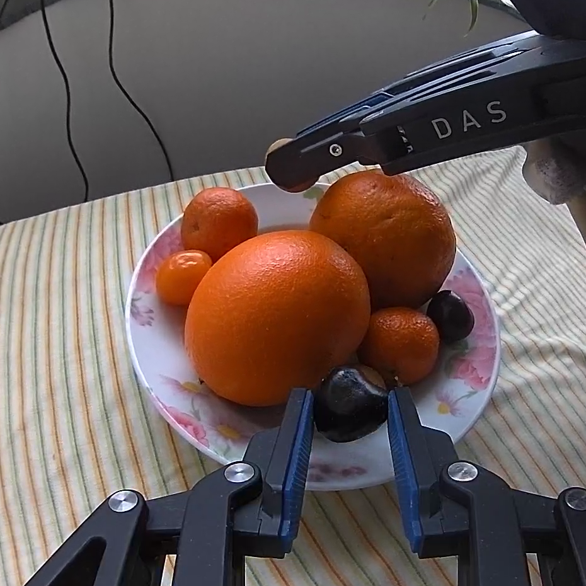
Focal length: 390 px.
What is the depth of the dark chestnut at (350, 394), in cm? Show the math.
Actual size ≈ 2.5 cm
Edges: (349, 365), (353, 440)
Size in the image = √((353 − 349)² + (440 − 365)²) = 75 px
Depth = focal length × actual size ÷ size in the image = 390 × 2.5 ÷ 75 = 13.0 cm
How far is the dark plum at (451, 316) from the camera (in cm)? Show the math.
Actual size ≈ 2.6 cm
Edges: (438, 292), (464, 339)
Size in the image = √((464 − 438)² + (339 − 292)²) = 54 px
Depth = focal length × actual size ÷ size in the image = 390 × 2.6 ÷ 54 = 18.8 cm
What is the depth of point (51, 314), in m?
0.172
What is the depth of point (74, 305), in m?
0.179
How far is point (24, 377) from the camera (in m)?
0.144
